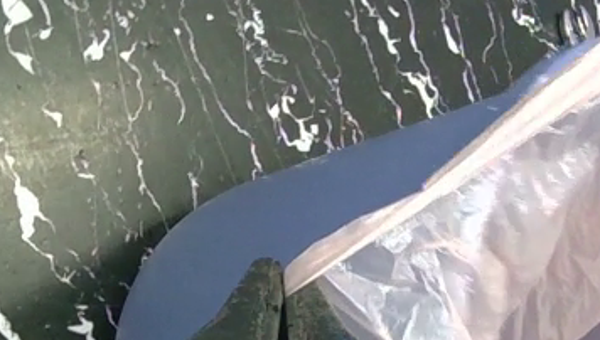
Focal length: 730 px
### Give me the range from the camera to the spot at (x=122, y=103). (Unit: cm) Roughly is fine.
It's 42 cm away.

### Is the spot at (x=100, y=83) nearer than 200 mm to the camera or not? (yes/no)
no

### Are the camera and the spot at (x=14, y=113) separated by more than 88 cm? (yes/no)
no

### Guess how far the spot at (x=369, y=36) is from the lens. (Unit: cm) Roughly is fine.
The depth is 55 cm.

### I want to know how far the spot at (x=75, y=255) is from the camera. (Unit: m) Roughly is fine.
Roughly 0.39 m.

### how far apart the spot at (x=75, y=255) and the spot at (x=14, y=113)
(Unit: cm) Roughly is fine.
They're about 8 cm apart.

